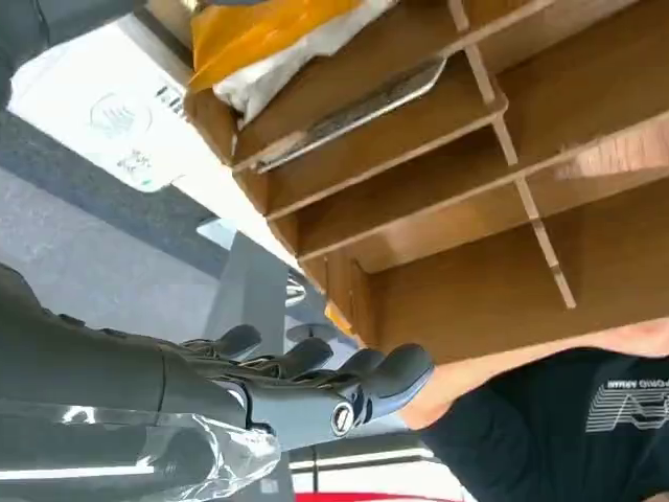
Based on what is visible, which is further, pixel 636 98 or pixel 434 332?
pixel 434 332

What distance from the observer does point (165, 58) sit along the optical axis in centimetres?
20.6

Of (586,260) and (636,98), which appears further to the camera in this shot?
(586,260)

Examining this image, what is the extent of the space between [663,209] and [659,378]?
2.428 feet

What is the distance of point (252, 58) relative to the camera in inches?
6.51

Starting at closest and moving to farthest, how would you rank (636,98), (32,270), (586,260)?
(636,98) → (586,260) → (32,270)

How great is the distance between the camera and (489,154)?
18.1 cm

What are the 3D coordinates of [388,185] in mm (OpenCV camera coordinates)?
(23, -29, 202)

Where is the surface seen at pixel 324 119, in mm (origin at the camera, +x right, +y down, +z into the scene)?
(-4, -49, 170)

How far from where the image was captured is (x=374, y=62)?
0.164 meters

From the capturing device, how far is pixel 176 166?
10.11 inches

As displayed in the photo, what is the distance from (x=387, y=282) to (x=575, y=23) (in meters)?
0.151

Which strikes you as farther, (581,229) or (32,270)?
(32,270)

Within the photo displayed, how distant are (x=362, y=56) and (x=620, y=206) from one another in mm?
144

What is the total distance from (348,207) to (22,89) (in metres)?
0.164

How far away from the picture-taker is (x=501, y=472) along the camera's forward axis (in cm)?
66.4

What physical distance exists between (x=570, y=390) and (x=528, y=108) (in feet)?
2.317

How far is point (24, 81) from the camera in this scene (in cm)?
19.9

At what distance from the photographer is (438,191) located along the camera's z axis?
7.30 inches

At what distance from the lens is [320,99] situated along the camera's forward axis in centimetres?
17.3

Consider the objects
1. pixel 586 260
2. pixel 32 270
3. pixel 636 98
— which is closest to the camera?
pixel 636 98

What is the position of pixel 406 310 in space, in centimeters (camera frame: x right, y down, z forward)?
(3.9, 3.3, 25.6)
